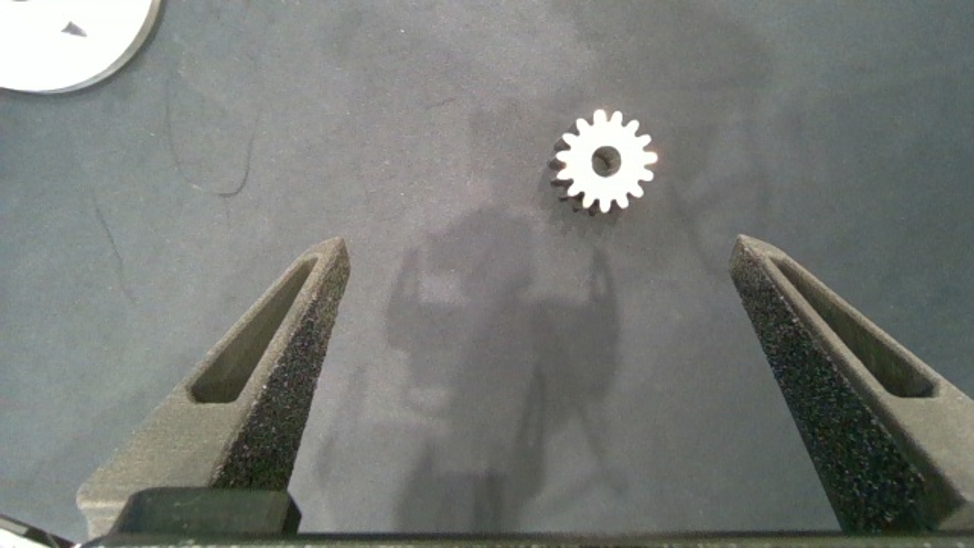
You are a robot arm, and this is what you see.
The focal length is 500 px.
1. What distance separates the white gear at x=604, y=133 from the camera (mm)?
246 millimeters
